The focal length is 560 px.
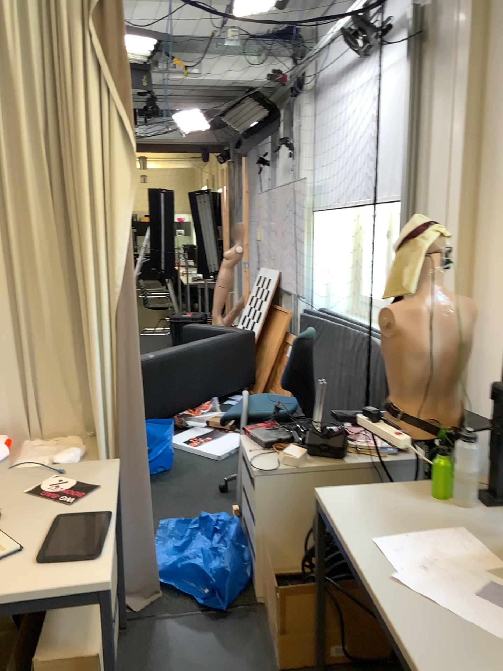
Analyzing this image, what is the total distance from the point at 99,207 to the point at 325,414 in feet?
7.04

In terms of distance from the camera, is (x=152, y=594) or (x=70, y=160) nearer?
(x=70, y=160)

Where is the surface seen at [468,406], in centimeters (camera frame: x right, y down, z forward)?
(96, 34, 245)

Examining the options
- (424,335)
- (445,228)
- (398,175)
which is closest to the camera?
(424,335)

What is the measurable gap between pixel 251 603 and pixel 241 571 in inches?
5.3

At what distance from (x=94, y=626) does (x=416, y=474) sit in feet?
4.17

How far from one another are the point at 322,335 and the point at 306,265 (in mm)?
777

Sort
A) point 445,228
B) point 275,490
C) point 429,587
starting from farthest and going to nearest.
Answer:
point 445,228 → point 275,490 → point 429,587

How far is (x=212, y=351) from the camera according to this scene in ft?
16.2

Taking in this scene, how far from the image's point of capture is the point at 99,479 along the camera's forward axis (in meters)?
1.95

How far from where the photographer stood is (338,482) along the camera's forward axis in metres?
2.44

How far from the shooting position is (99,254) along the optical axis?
7.30 ft

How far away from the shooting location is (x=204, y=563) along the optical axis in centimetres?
249

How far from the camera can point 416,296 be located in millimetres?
2033

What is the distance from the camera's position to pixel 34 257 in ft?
7.59

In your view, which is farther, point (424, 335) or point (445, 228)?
point (445, 228)

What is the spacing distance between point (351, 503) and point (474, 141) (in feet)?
5.18

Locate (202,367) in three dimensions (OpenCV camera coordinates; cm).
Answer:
(-42, 34, 486)

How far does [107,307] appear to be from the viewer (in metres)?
2.24

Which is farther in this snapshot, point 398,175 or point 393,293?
point 398,175

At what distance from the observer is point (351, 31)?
292 centimetres

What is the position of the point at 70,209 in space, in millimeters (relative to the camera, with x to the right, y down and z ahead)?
(-741, -488, 2299)

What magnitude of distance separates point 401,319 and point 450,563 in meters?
0.85
